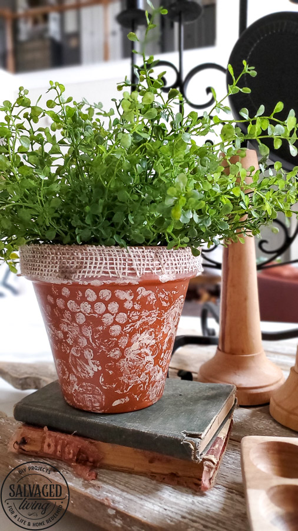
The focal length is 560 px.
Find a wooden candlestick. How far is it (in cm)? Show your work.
Pixel: (242, 326)
Edges: (244, 404), (247, 151)
Size in the image = sqrt((247 - 244)^2 + (404 - 151)^2) = 253 px
True size ≈ 27.5 cm
Distance from the camera = focal length * true size / size in the image = 560 * 27.5 / 253 = 60.9 cm
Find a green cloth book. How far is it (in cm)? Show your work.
Pixel: (145, 426)
Edges: (14, 415), (228, 417)
Size in the image = sqrt((228 - 14)^2 + (417 - 415)^2) = 214 px
True size ≈ 17.7 cm
Distance from the camera = focal length * true size / size in the image = 560 * 17.7 / 214 = 46.3 cm
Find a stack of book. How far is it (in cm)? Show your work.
Pixel: (135, 433)
Edges: (15, 433), (228, 433)
Size in the image = 228 - 15 = 213 px
True size ≈ 17.6 cm
Distance from the camera = focal length * true size / size in the image = 560 * 17.6 / 213 = 46.3 cm
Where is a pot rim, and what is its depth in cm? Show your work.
Pixel: (106, 263)
Edges: (21, 263), (201, 266)
Size in the image = sqrt((201 - 21)^2 + (266 - 263)^2) = 180 px
True size ≈ 13.9 cm
Distance from the camera = focal length * true size / size in the image = 560 * 13.9 / 180 = 43.2 cm
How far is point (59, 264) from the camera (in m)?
0.430
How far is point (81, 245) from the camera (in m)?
0.437
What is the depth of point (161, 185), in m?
0.406
